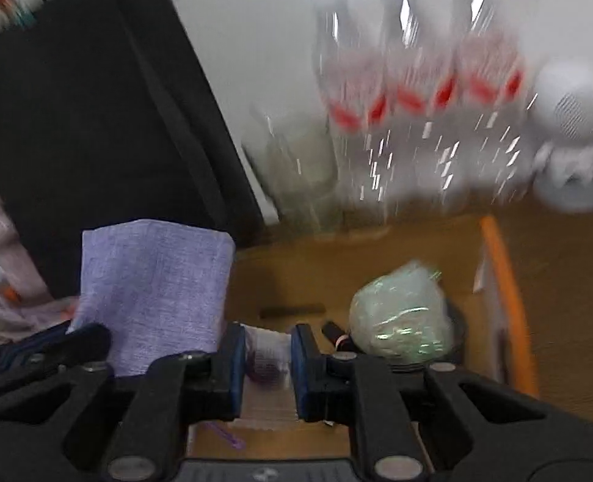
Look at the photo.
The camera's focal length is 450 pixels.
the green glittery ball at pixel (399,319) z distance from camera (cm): 26.5
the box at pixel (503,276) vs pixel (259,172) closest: box at pixel (503,276)
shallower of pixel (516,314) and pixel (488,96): pixel (516,314)
